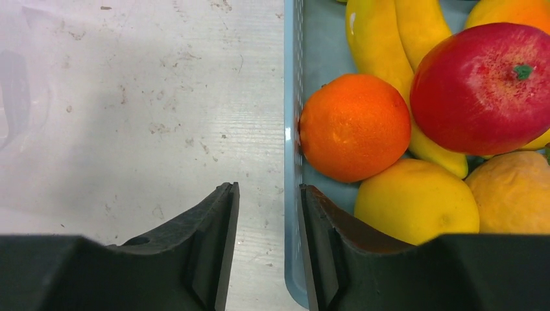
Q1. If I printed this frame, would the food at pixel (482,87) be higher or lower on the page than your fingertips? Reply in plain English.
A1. The food at pixel (482,87) is higher in the frame.

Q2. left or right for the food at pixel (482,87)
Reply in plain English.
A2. The side of the gripper that the food at pixel (482,87) is on is the right.

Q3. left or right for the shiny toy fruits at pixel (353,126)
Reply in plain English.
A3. The side of the gripper that the shiny toy fruits at pixel (353,126) is on is the right.

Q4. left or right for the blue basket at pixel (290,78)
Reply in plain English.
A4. The side of the gripper that the blue basket at pixel (290,78) is on is the right.

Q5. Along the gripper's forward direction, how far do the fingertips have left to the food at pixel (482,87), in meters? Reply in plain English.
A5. To be level with the food at pixel (482,87), the gripper must still advance 0.033 meters.

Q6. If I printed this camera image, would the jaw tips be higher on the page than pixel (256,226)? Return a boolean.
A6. True.

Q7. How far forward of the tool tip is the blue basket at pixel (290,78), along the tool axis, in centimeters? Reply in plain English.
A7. In the gripper's forward direction, the gap from the tips to the blue basket at pixel (290,78) measures 6.1 centimeters.

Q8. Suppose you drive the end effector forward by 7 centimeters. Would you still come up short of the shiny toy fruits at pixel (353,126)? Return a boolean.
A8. false

